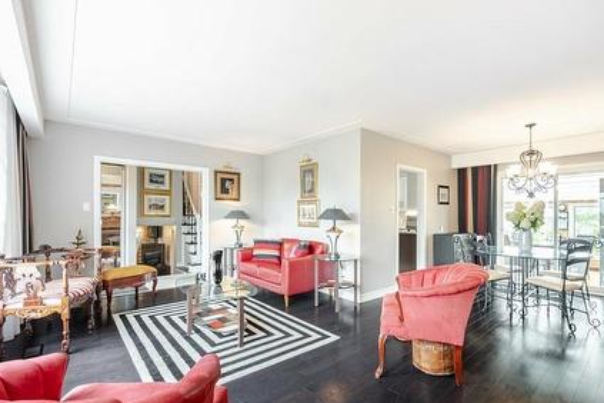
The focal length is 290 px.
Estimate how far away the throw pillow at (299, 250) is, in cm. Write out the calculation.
Edges: (290, 250), (309, 250)
Actual size ≈ 30.1 cm
Apparent size = 309 - 290 = 19 px
Distance = focal length × actual size / apparent size = 290 × 30.1 / 19 = 459.4 cm
